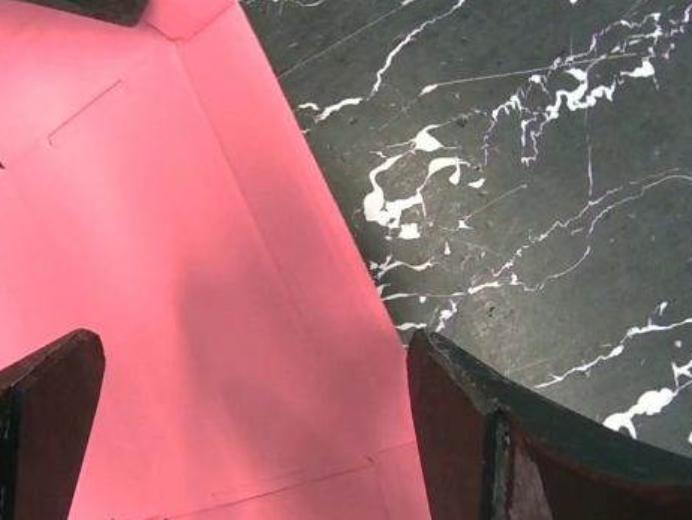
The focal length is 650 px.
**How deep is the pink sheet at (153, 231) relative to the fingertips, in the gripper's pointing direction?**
Around 50 mm

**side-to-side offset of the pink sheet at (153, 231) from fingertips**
Left 30 mm

